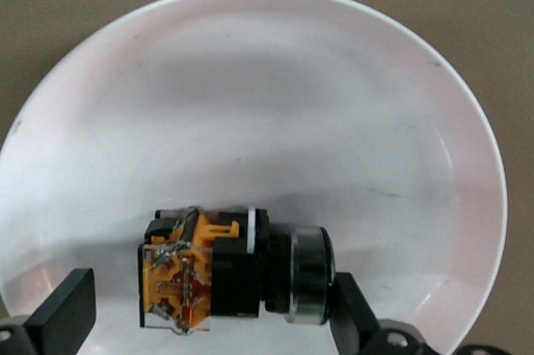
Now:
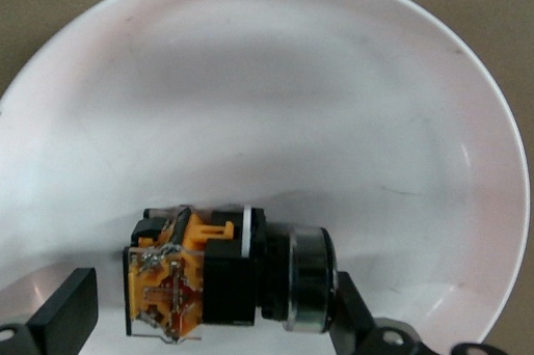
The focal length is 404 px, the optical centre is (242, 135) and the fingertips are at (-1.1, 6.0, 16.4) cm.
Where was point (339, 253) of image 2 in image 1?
[336, 250]
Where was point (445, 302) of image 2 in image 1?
[432, 297]
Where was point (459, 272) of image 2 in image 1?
[445, 269]
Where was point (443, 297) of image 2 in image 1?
[430, 292]
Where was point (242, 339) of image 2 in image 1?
[247, 331]
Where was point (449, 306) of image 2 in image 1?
[436, 301]
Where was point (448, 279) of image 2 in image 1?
[435, 276]
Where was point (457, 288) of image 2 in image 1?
[444, 284]
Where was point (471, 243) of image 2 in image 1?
[455, 241]
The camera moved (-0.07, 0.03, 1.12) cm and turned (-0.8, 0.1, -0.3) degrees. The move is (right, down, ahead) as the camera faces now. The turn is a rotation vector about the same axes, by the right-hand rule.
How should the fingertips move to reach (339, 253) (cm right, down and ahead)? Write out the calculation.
Match in image 1: (336, 250)
Lens distortion: small
Corrected for the turn = (336, 250) rotated by (0.8, -0.1, 0.3) degrees = (334, 244)
Disparity in y = 244 - 253 = -9 px, too small to triangulate
Estimated depth ~ 15.3 cm
Right of the camera = (x - centre x) * depth / focal length = (339 - 242) * 15.3 / 404 = 3.7 cm
Down from the camera = (y - centre y) * depth / focal length = (253 - 135) * 15.3 / 404 = 4.5 cm
Offset = (right, down, depth) - fingertips = (3.7, 4.5, 15.3) - (-1.1, 6.0, 16.4) = (4.8, -1.5, -1.1) cm
Would closing now pinch that exact spot? maybe
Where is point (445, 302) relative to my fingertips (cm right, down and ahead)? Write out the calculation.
Match in image 1: (432, 297)
Lens distortion: small
Corrected for the turn = (432, 297) rotated by (0.8, -0.1, 0.3) degrees = (429, 291)
Disparity in x = 429 - 445 = -16 px
Pixels from centre = 429 - 242 = 187 px
Depth = (focal length * move right - pixels from centre * move ahead) / disparity = (404 * (-0.07) - 187 * 1.12) / (-16) = (-28.28 - 209.44) / (-16) = -237.72 / (-16) = 14.9 cm
Right of the camera = (x - centre x) * depth / focal length = (445 - 242) * 14.9 / 404 = 7.5 cm
Down from the camera = (y - centre y) * depth / focal length = (302 - 135) * 14.9 / 404 = 6.2 cm
Offset = (right, down, depth) - fingertips = (7.5, 6.2, 14.9) - (-1.1, 6.0, 16.4) = (8.6, 0.2, -1.5) cm
Would closing now pinch that exact spot? no
